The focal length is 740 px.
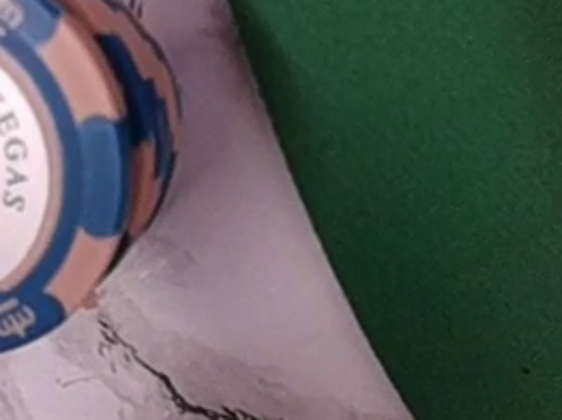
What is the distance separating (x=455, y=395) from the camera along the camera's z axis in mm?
98

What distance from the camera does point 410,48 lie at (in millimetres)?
85

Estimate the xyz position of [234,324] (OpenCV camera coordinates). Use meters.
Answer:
(-0.006, 0.015, 0.099)

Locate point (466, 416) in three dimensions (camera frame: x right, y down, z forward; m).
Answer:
(0.026, 0.029, 0.099)

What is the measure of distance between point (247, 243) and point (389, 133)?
2.3cm

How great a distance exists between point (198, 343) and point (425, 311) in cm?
3.1

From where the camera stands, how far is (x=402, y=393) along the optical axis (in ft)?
0.324

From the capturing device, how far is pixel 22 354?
102mm

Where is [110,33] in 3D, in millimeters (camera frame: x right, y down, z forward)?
(-16, -17, 67)

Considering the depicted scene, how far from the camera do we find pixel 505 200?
0.090 metres

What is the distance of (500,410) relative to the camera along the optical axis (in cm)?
9.9

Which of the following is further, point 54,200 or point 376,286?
point 376,286

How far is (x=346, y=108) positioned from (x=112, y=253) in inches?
1.42

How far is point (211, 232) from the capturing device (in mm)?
95

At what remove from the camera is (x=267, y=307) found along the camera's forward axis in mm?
98

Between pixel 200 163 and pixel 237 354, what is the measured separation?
0.089 feet

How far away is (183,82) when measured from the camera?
9.0 cm

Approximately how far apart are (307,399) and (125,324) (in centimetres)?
2.8

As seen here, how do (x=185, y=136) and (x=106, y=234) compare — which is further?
(x=185, y=136)

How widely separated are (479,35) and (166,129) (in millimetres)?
39
